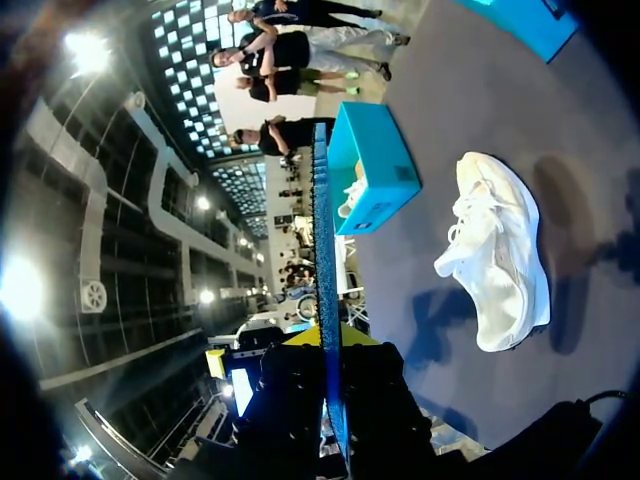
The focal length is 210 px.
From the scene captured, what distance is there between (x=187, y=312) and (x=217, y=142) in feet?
18.60

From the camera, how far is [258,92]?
1976 mm

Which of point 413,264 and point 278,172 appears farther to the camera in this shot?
point 278,172

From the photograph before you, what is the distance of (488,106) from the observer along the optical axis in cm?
21.4

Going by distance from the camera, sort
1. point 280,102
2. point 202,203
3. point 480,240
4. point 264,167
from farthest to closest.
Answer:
point 264,167
point 202,203
point 280,102
point 480,240

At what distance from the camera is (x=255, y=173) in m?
7.13

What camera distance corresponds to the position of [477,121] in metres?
0.25

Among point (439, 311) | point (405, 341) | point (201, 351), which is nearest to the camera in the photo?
point (439, 311)

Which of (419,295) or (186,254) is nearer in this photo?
(419,295)

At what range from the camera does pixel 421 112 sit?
1.269ft

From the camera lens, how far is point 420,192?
467 mm

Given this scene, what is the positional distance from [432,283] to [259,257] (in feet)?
26.19

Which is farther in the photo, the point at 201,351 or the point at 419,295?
the point at 201,351

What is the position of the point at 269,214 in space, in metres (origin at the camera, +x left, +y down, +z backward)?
(2.300, -1.123, -7.269)

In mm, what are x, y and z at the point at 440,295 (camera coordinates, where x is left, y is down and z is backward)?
(-247, 115, -434)

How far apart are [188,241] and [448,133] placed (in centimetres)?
738.8

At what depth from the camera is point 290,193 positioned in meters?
7.32

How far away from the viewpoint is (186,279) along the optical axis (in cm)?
551.9

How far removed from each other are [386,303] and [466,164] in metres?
0.59

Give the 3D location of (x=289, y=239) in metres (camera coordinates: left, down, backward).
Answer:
(1.543, -0.219, -7.268)

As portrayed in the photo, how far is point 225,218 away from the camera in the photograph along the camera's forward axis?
7413 mm

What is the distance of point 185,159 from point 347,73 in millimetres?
6135

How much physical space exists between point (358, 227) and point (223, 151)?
7.56 metres
